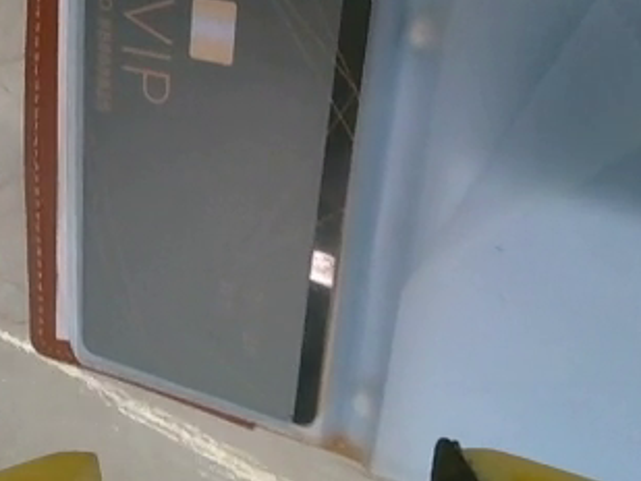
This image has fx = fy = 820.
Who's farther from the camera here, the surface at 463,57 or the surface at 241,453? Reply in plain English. That would be the surface at 241,453.
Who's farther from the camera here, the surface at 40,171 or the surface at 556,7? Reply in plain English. That would be the surface at 40,171.
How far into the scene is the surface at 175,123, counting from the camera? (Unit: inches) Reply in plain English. About 5.8in.
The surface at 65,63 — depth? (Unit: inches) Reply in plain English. Around 6.1in.
